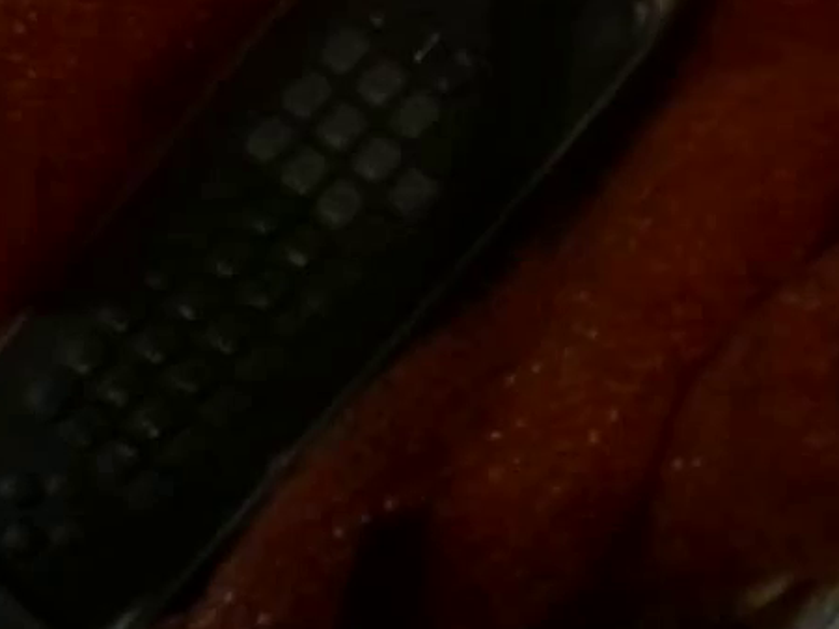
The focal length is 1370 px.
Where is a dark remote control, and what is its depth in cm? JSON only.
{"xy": [470, 25], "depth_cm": 20.2}
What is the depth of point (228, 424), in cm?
20.8
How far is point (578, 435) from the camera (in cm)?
18.3
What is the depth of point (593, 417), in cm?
18.2
